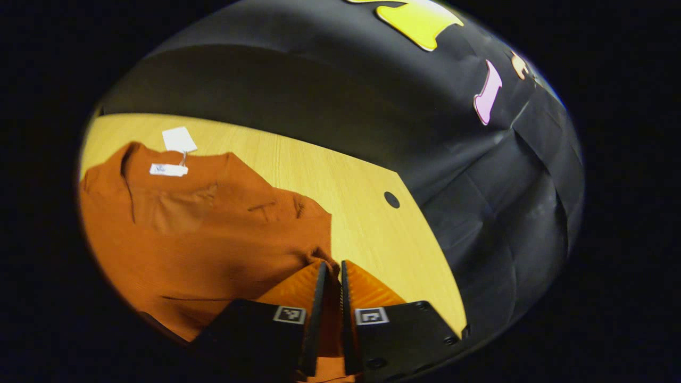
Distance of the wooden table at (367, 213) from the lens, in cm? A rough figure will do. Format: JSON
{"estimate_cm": 28}
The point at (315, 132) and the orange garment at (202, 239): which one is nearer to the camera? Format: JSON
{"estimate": "orange garment at (202, 239)"}
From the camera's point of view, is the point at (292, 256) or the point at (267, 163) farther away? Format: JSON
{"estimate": "point at (267, 163)"}
